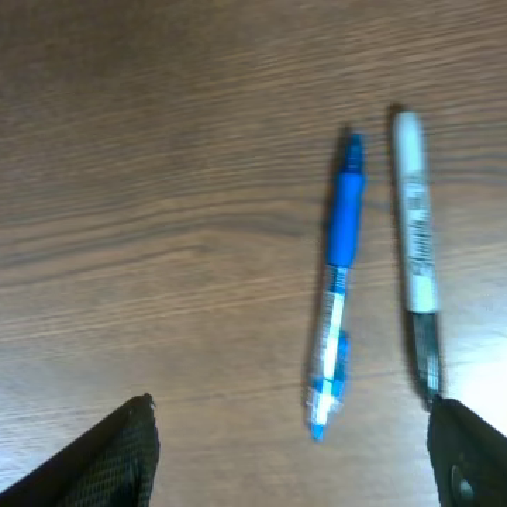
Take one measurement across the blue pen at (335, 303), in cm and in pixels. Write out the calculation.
True size ≈ 14.8 cm
Edge pixels: (322, 439), (352, 133)
Size in pixels = sqrt((352 - 322)^2 + (439 - 133)^2) = 307 px
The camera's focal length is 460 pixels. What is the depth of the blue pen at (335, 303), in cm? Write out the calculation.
Distance = focal length * true size / size in pixels = 460 * 14.8 / 307 = 22.2 cm
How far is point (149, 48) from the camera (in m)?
0.203
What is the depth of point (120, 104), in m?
0.208
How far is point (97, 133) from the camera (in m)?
0.210
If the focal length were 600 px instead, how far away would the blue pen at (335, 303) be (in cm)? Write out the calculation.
Distance = focal length * true size / size in pixels = 600 * 14.8 / 307 = 28.9 cm
